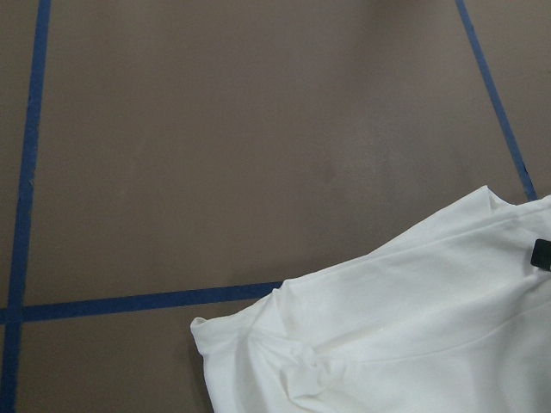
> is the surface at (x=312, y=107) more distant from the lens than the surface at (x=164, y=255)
Yes.
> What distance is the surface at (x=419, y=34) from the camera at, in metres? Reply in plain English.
The camera depth at the surface at (x=419, y=34) is 0.390 m.
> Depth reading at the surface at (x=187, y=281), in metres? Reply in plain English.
The image puts the surface at (x=187, y=281) at a depth of 0.273 m.
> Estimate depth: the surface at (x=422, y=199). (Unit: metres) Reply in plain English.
Along the camera's viewing axis, the surface at (x=422, y=199) is 0.323 m out.
